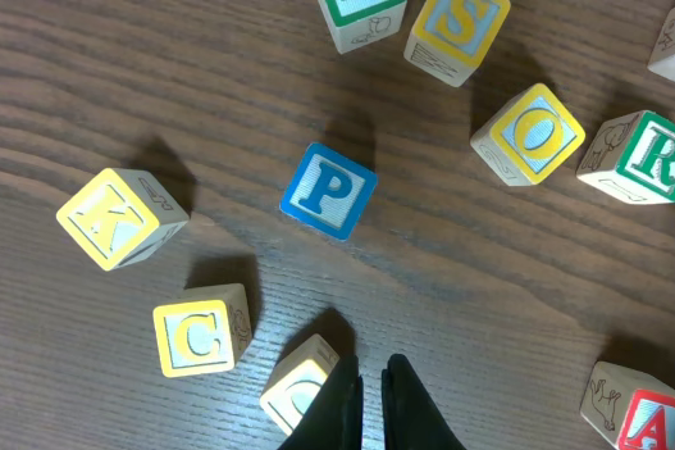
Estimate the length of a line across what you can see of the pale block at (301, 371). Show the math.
Real span ≈ 3.9 cm
Endpoints: (272, 418), (322, 339)
Span in pixels = √((322 − 272)² + (418 − 339)²) = 93 px
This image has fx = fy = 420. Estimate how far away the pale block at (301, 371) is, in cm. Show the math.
Distance = focal length × real span ÷ span in pixels = 420 × 3.9 ÷ 93 = 17.6 cm
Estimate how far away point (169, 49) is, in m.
0.187
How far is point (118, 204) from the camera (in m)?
0.161
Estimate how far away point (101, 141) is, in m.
0.189
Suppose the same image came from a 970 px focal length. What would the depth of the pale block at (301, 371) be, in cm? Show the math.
Distance = focal length × real span ÷ span in pixels = 970 × 3.9 ÷ 93 = 40.7 cm
